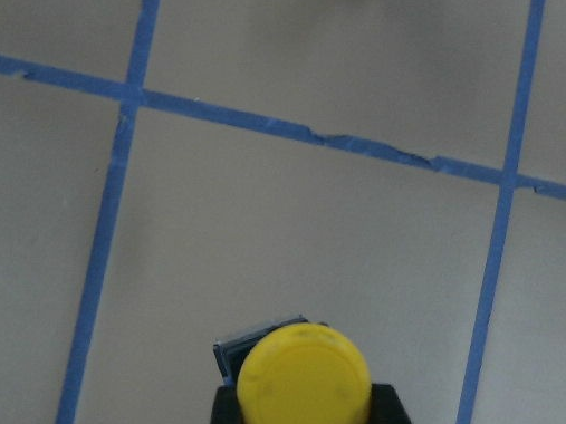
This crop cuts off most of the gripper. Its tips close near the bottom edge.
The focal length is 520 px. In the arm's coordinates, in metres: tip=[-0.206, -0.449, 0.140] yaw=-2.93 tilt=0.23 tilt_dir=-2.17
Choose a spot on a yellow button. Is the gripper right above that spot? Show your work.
Yellow button: at (304, 395)
Where the gripper would land: (303, 416)
Gap right in the picture ~ -0.003 m
Gap up in the picture ~ 0.011 m
Picture right, in the arm's axes = (cos(yaw), sin(yaw)) = (cos(-2.93), sin(-2.93)) = (-0.978, -0.210)
Picture up, in the arm's axes = (-sin(yaw), cos(yaw)) = (0.210, -0.978)
Move = gap right * picture right + gap up * picture up = -0.003 * (-0.978, -0.210) + 0.011 * (0.210, -0.978) = (0.005, -0.010) m
New position = tip + move = (-0.206, -0.449) + (0.005, -0.010) = (-0.201, -0.459) m
Length of the move = sqrt(0.005**2 + (-0.010)**2) = 0.011 m
Lined up (within 0.02 m)? 0.011 < 0.02, so yes
